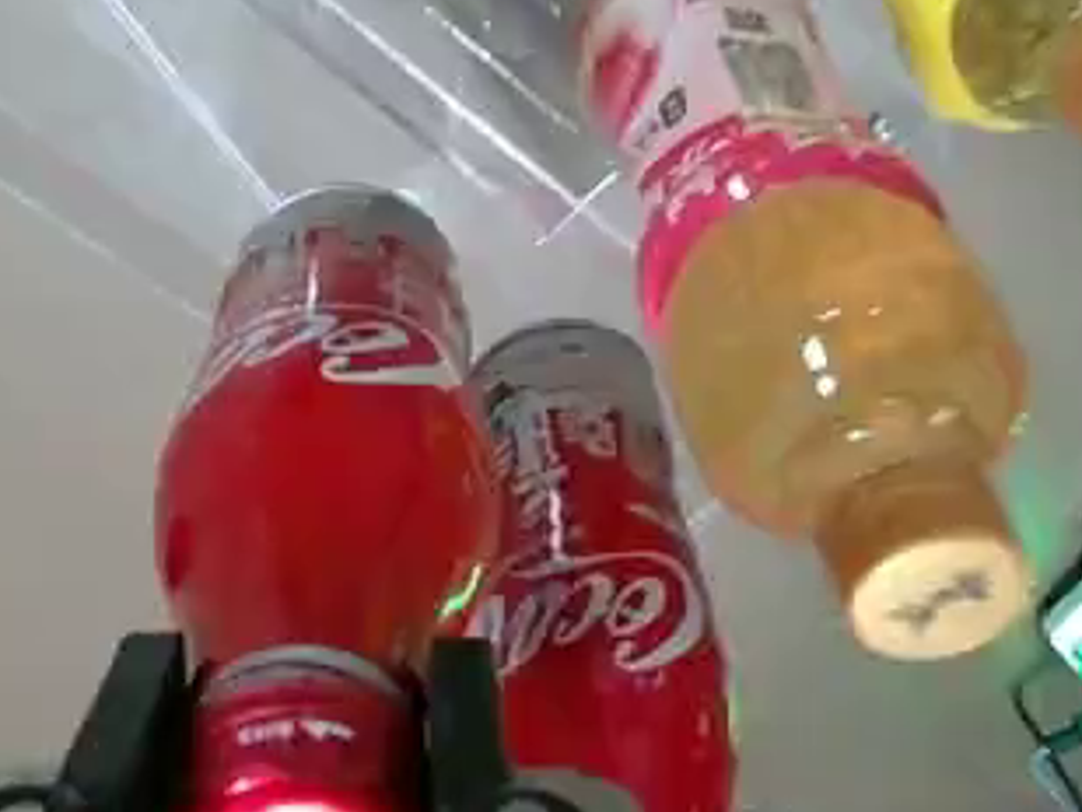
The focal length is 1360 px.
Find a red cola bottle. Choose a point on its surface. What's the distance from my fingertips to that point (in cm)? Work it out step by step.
Where the fingertips would meet: at (312, 705), depth ≈ 15.6 cm
Red cola bottle: at (327, 509), depth ≈ 16.2 cm
Ahead = object depth - fingertip depth = 16.2 - 15.6 = 0.6 cm
Right of the fingertips ≈ 0.1 cm
Down from the fingertips ≈ -2.1 cm
Total distance = √(ahead² + right² + down²) = √(0.6² + 0.1² + (-2.1)²) = 2.2 cm
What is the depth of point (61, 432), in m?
0.587
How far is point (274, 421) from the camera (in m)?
0.176
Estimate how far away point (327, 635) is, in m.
0.146
